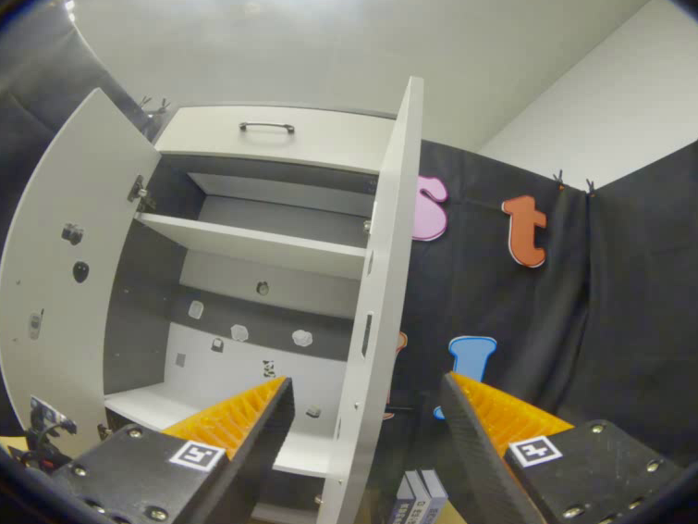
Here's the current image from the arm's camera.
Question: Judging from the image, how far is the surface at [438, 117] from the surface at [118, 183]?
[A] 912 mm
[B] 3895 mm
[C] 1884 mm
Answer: C

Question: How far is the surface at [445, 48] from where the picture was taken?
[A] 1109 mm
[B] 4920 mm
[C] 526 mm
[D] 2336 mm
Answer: A

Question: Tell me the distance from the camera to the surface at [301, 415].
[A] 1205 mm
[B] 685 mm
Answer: B

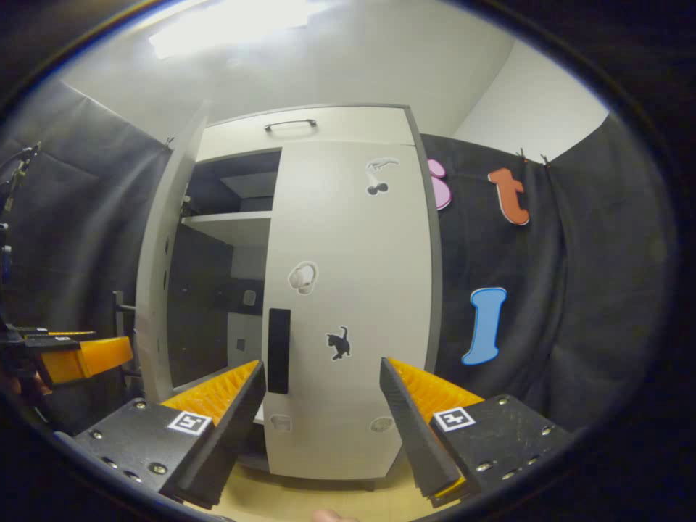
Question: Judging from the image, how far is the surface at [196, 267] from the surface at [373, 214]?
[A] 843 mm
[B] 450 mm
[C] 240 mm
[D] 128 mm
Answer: B

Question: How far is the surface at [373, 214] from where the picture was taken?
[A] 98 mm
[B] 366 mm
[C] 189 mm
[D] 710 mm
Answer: B

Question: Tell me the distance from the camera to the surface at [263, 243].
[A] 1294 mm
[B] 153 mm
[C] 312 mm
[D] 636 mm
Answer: D

